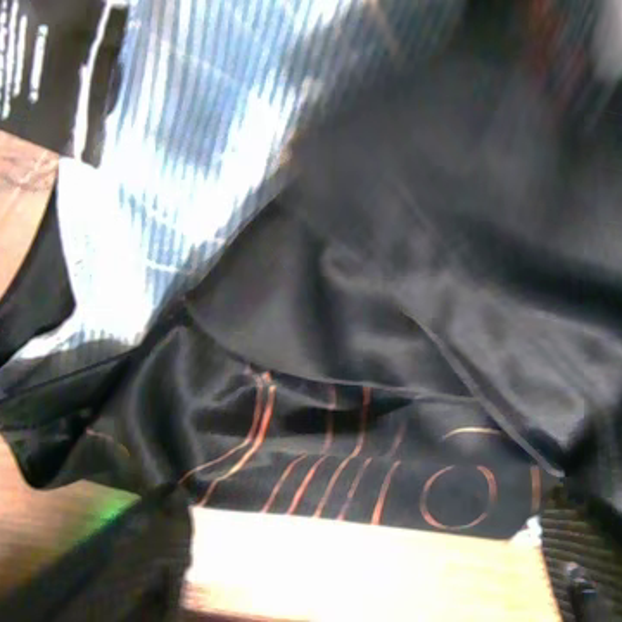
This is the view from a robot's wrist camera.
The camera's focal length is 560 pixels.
Operator: Would pulling the fabric seen at (519, 303) to the left bring it closer to the centre of the photo?
Robot: yes
Operator: Would nudging the black care label seen at (0, 59) a little to the right in the camera's view make the gap between the black care label seen at (0, 59) and the gripper smaller or larger?
Robot: smaller
